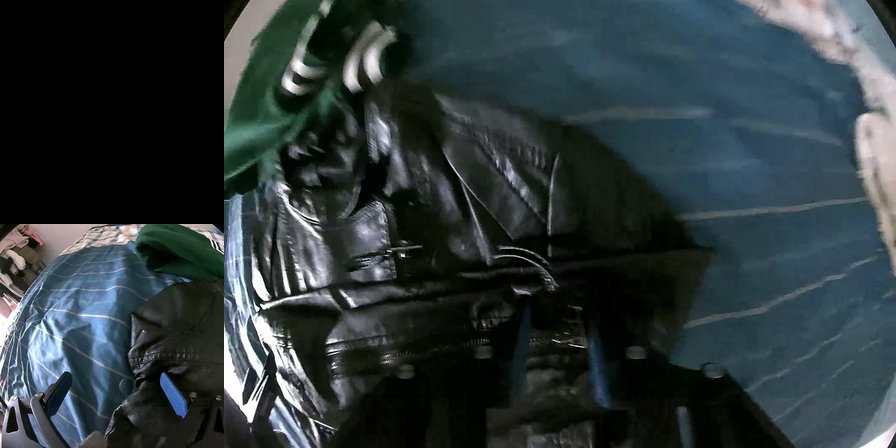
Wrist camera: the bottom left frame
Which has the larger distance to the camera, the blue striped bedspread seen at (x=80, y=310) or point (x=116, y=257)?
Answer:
Point (x=116, y=257)
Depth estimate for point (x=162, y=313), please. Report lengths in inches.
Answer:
5.2in
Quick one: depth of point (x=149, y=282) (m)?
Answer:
0.201m
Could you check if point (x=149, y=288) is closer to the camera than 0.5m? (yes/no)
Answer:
Yes
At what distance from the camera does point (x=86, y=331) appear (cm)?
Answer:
17.9cm
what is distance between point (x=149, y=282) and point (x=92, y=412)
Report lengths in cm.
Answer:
26.6cm
